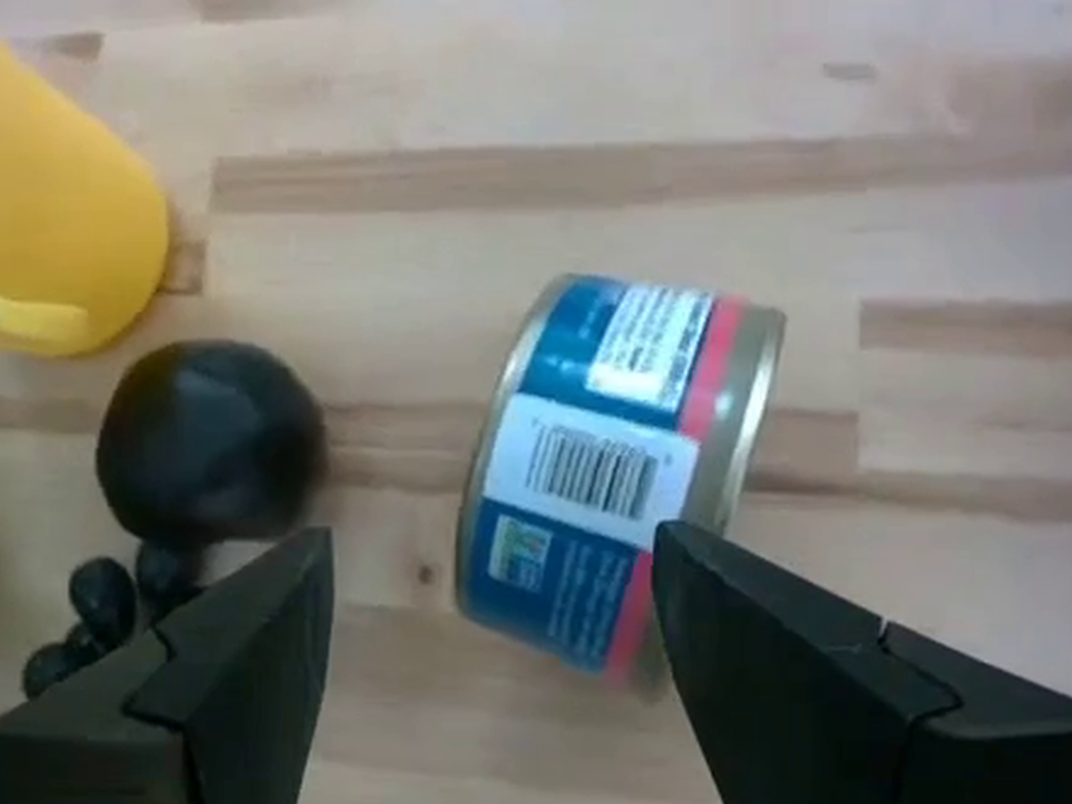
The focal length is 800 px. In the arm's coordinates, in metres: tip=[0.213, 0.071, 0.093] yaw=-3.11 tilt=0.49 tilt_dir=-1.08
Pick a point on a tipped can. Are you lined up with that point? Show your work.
Tipped can: pixel (617, 476)
Going straight down, the gripper lands at: (535, 551)
Gap right in the image ≈ 0.014 m
Gap up in the image ≈ 0.013 m
Image right, in the arm's axes = (cos(yaw), sin(yaw)) = (cos(-3.11), sin(-3.11)) = (-1.000, -0.032)
Image up, in the arm's axes = (-sin(yaw), cos(yaw)) = (0.032, -1.000)
Move = gap right · image right + gap up · image up = 0.014 · (-1.000, -0.032) + 0.013 · (0.032, -1.000) = (-0.014, -0.013) m
Goal = tip + move = (0.213, 0.071) + (-0.014, -0.013) = (0.199, 0.058) m
Distance to move = √((-0.014)² + (-0.013)²) = 0.019 m
Lined up (within 0.02 m)? 0.019 < 0.02, so yes
